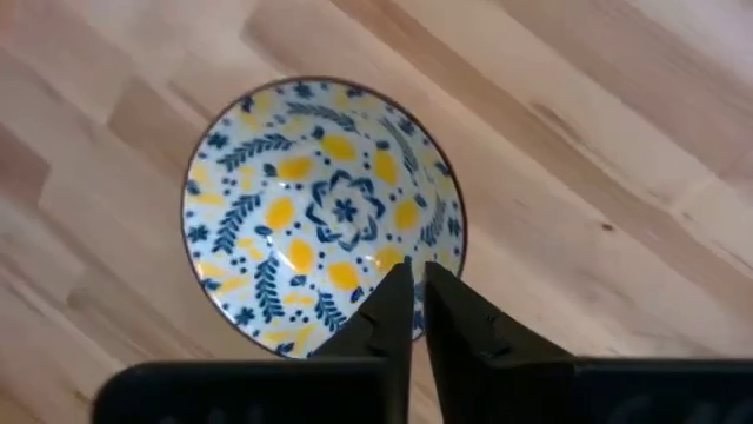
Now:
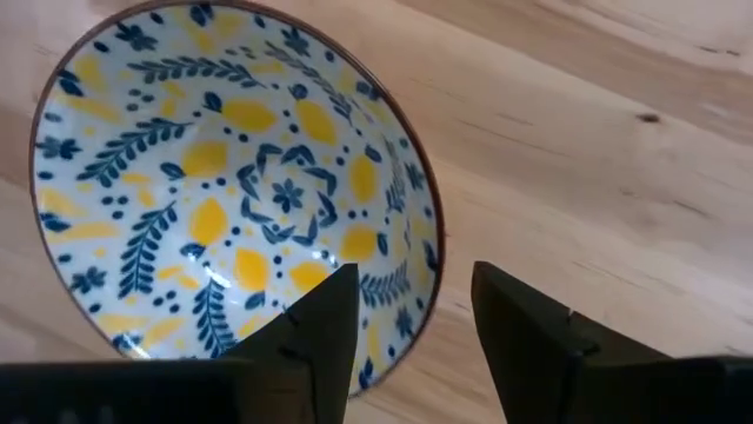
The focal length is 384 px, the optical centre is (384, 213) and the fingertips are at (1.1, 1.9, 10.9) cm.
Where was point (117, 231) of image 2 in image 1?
[222, 203]
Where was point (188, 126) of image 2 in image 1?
[294, 144]
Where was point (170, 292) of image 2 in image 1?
[242, 257]
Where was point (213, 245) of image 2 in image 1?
[278, 231]
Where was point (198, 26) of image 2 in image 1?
[346, 96]
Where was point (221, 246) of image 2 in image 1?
[283, 234]
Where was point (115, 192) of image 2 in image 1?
[232, 176]
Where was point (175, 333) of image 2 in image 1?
[241, 289]
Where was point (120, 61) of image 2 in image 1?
[283, 100]
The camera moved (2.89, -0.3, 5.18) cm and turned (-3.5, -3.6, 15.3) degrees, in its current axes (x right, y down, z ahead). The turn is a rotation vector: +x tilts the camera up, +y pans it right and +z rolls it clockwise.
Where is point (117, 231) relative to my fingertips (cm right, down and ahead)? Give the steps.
In image 1: (222, 203)
Lens distortion: small
Without the rotation = (222, 203) rotated by (3.5, 3.6, -15.3) degrees = (249, 219)
Shift in x = 249 − 117 = 132 px
Pixels from centre = 249 − 384 = -135 px
Depth = (focal length × move right − pixels from centre × move ahead) / shift = (384 × 2.89 − (-135) × 5.18) / 132 = (1109.76 − (-699.3)) / 132 = 1809.06 / 132 = 13.7 cm
Right of the camera ≈ -9.7 cm
Down from the camera ≈ 0.7 cm
Offset = (right, down, depth) − fingertips = (-9.7, 0.7, 13.7) − (1.1, 1.9, 10.9) = (-10.8, -1.2, 2.8) cm
Would closing now pinch that exact spot? no
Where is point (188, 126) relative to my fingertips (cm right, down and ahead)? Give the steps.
In image 1: (294, 144)
Lens distortion: small
Without the rotation = (294, 144) rotated by (3.5, 3.6, -15.3) degrees = (300, 144)
Shift in x = 300 − 188 = 112 px
Pixels from centre = 300 − 384 = -84 px
Depth = (focal length × move right − pixels from centre × move ahead) / shift = (384 × 2.89 − (-84) × 5.18) / 112 = (1109.76 − (-435.12)) / 112 = 1544.88 / 112 = 13.8 cm
Right of the camera = (x − centre x) × depth / focal length = (188 − 384) × 13.8 / 384 = -7.0 cm
Down from the camera = (y − centre y) × depth / focal length = (126 − 213) × 13.8 / 384 = -3.1 cm
Offset = (right, down, depth) − fingertips = (-7.0, -3.1, 13.8) − (1.1, 1.9, 10.9) = (-8.1, -5.0, 2.9) cm
Would closing now pinch that exact spot? no
